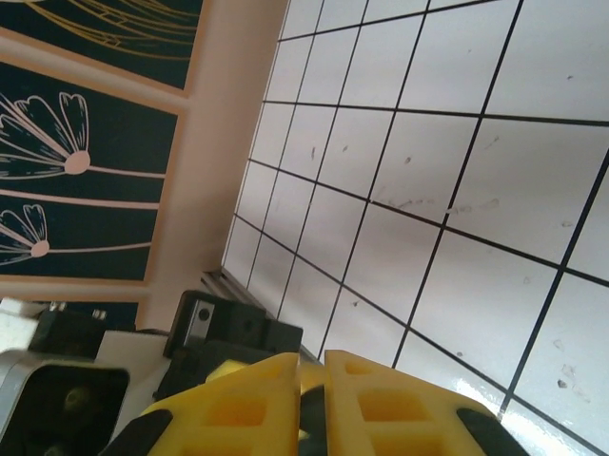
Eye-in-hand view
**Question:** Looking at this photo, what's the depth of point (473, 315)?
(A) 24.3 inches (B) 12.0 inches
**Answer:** (B) 12.0 inches

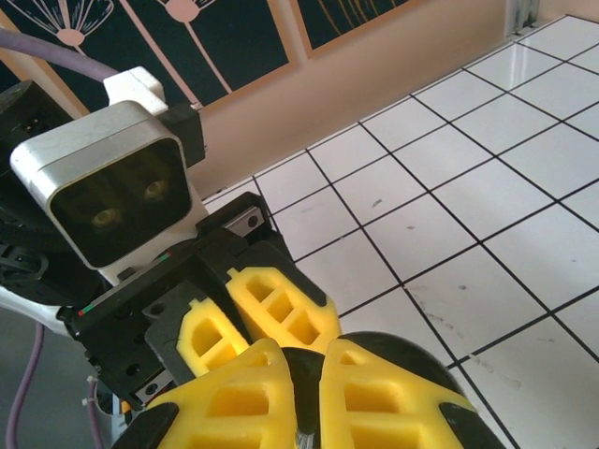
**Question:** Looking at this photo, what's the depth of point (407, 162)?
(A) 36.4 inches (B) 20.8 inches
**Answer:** (B) 20.8 inches

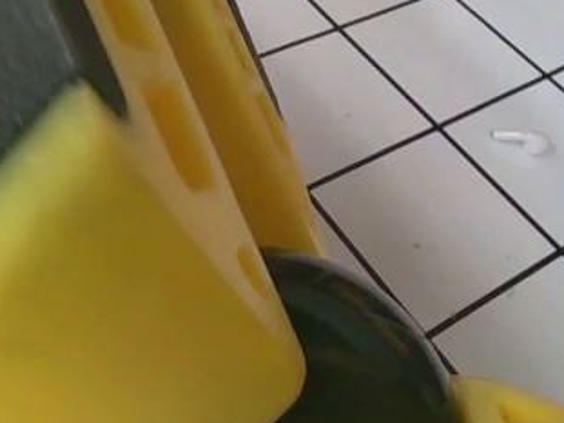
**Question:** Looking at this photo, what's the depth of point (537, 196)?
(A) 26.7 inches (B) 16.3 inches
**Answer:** (B) 16.3 inches

